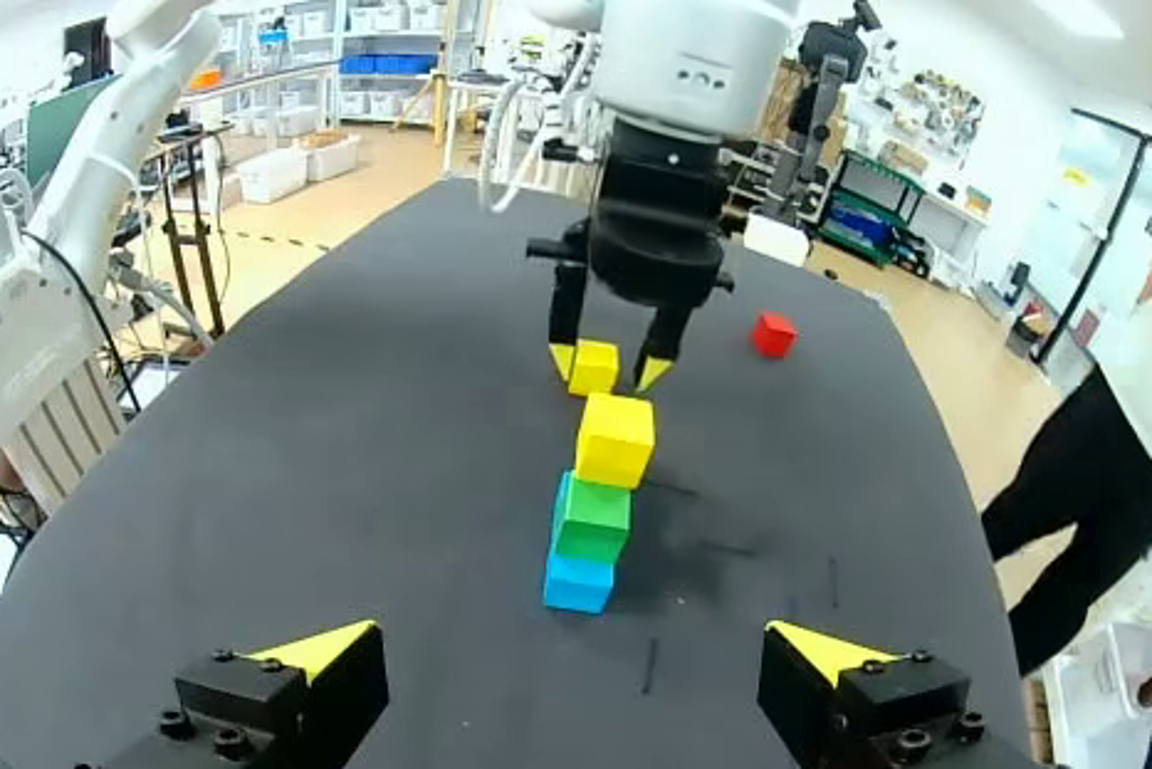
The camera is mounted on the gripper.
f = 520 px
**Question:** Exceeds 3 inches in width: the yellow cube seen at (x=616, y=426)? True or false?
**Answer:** false

